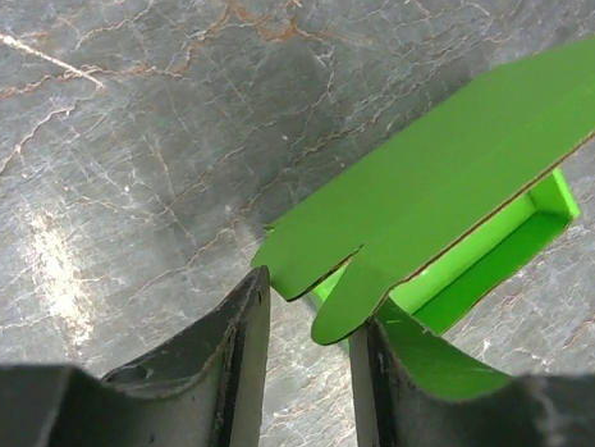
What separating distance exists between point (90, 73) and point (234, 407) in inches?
6.30

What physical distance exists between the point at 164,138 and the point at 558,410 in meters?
0.192

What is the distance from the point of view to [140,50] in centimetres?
19.9

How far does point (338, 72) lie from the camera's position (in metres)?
0.222

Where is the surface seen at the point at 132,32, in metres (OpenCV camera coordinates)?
(-0.065, -0.075, 0.197)

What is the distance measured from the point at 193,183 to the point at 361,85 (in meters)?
0.087

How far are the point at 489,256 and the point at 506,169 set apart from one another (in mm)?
127

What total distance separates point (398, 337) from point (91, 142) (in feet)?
0.502

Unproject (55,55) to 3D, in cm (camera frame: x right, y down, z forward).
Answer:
(-9.1, -6.4, 19.1)

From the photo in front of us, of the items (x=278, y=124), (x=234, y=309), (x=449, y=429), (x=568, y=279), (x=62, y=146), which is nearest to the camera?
(x=449, y=429)

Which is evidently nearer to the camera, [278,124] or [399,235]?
[399,235]

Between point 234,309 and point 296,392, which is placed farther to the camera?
point 296,392

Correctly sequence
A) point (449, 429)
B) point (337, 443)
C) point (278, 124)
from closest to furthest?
1. point (449, 429)
2. point (278, 124)
3. point (337, 443)

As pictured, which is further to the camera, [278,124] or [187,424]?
[278,124]

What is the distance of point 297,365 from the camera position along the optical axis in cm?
22.8

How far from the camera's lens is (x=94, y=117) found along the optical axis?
0.196 metres

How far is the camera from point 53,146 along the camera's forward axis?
0.634 ft

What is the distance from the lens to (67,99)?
19.3 cm

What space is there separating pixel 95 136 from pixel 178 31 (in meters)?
0.053

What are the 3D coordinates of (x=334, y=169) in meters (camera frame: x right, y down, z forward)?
(0.017, -0.024, 0.225)

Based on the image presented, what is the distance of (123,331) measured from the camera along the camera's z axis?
20.6cm

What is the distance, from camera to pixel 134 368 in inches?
3.10

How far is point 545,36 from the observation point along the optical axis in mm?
251
